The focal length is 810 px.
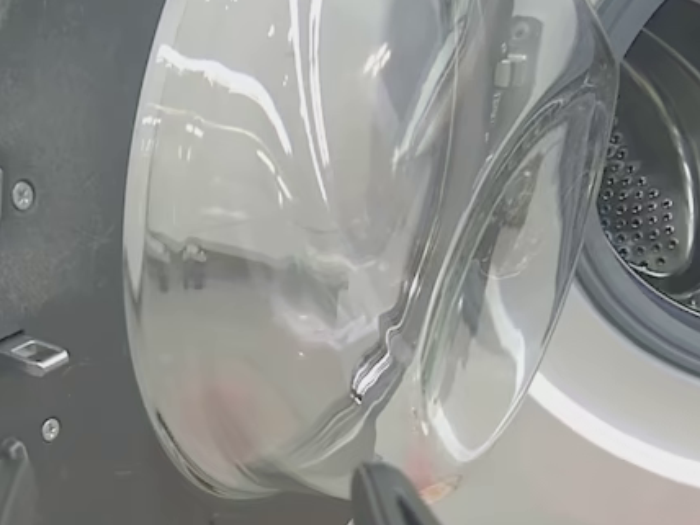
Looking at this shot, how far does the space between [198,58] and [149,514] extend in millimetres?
159

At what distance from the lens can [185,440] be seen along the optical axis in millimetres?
283

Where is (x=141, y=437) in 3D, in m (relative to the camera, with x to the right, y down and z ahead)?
(-0.070, 0.060, 0.268)

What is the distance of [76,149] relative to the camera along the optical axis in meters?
0.216

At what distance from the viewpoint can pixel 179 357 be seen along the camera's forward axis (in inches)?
10.26

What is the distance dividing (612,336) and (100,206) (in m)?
0.458

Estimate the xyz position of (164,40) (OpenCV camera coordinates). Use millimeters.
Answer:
(-52, -63, 233)

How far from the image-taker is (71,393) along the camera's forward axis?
0.764ft

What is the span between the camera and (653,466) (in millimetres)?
609

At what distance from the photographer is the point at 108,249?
9.24 inches

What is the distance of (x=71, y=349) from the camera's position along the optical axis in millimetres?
229

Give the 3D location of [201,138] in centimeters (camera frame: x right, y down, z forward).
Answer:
(-4.3, -3.6, 24.1)

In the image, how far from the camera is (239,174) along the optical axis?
0.247m

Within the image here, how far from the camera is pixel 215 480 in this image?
0.303m
